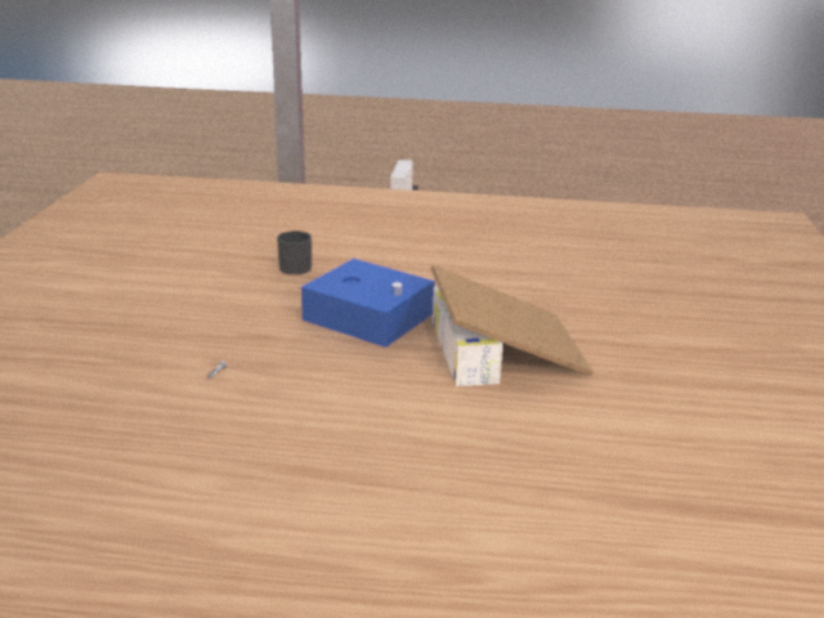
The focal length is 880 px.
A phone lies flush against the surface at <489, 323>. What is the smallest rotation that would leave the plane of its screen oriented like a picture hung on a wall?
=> 66°
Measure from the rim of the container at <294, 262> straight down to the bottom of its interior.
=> 32 mm
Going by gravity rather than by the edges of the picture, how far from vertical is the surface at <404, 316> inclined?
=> 0°
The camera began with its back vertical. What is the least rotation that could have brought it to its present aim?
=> 26°
